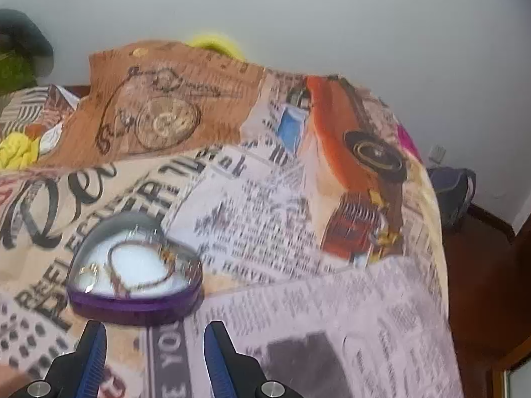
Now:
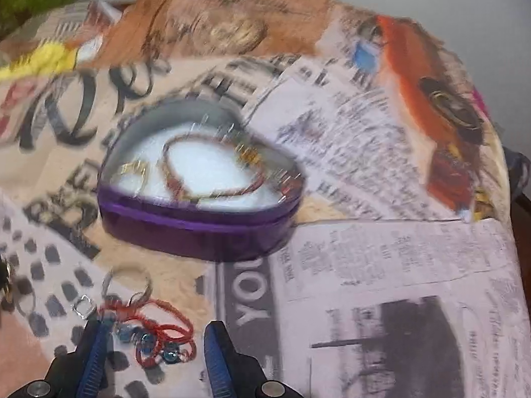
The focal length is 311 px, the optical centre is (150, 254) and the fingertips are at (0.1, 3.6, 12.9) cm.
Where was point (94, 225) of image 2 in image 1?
[65, 309]
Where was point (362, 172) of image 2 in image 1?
[261, 248]
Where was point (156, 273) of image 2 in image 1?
[109, 336]
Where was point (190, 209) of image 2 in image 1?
[126, 297]
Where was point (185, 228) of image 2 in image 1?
[124, 309]
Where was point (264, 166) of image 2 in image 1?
[175, 261]
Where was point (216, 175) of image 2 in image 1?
[142, 272]
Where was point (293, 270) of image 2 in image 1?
[199, 328]
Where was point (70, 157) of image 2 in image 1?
[43, 257]
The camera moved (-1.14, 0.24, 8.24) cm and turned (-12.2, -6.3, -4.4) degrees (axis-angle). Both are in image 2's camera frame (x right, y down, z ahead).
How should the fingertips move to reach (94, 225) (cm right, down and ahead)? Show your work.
In image 1: (65, 309)
Lens distortion: too large to triangulate
Depth by eye ≈ 16.0 cm
Right of the camera = (x − centre x) × depth / focal length = (94 − 150) × 16.0 / 311 = -2.9 cm
Down from the camera = (y − centre y) × depth / focal length = (225 − 254) × 16.0 / 311 = -1.5 cm
From the fingertips = (right, down, depth) − fingertips = (-2.9, -1.5, 16.0) − (0.1, 3.6, 12.9) = (-3.0, -5.1, 3.1) cm
Would closing now pinch that exact spot? no
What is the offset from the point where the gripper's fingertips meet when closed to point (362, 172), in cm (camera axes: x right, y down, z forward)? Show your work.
In image 1: (261, 248)
Lens distortion: too large to triangulate
Depth by eye ≈ 16.9 cm
Right of the camera ≈ 14.3 cm
Down from the camera ≈ -5.5 cm
From the fingertips = (right, down, depth) − fingertips = (14.3, -5.5, 16.9) − (0.1, 3.6, 12.9) = (14.2, -9.1, 4.0) cm
Would closing now pinch that exact spot? no
